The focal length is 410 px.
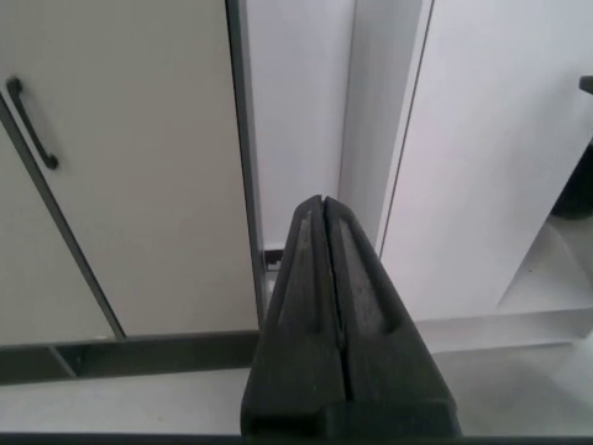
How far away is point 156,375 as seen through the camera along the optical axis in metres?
0.853

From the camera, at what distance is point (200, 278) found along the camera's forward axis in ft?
2.168

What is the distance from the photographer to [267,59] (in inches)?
29.07

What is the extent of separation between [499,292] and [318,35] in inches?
22.74

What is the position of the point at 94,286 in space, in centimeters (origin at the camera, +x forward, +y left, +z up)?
(65.4, 33.2, -10.5)

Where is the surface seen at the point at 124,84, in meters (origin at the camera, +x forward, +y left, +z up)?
(0.456, 0.196, 0.157)

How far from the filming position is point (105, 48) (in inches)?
16.91

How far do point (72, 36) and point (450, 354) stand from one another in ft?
2.947

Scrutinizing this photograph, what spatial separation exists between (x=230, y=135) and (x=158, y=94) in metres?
0.095

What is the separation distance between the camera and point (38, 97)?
0.455 meters

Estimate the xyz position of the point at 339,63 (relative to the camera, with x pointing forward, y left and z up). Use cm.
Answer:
(75.5, -8.0, 29.6)

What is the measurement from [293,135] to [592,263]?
684 millimetres

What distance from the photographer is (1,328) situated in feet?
2.298

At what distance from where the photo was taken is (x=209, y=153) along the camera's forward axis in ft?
1.703

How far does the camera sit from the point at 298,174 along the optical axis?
0.899 metres

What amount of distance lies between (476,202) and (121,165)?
19.73 inches

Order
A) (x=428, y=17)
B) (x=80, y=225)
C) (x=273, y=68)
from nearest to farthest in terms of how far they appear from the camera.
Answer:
1. (x=428, y=17)
2. (x=80, y=225)
3. (x=273, y=68)

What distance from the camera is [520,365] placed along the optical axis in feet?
2.891

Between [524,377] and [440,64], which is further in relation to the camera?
[524,377]

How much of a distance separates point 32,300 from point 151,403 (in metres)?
0.317

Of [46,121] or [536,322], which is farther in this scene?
[536,322]

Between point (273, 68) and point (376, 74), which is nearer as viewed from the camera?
point (376, 74)

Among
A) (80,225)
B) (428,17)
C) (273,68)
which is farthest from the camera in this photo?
(273,68)
